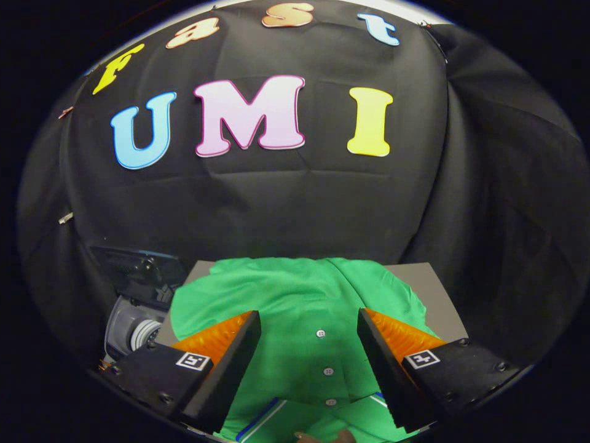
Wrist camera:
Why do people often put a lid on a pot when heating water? A lid traps heat and steam, so the water boils faster.
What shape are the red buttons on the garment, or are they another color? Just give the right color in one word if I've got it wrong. White
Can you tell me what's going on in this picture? A gripper with two orange-and-black fingers is positioned over a green buttoned garment, with black fabric and colorful letters behind it.
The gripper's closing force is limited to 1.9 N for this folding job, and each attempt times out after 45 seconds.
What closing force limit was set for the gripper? 1.9 N
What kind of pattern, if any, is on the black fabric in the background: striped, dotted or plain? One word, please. Plain
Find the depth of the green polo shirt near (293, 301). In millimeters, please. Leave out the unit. 201
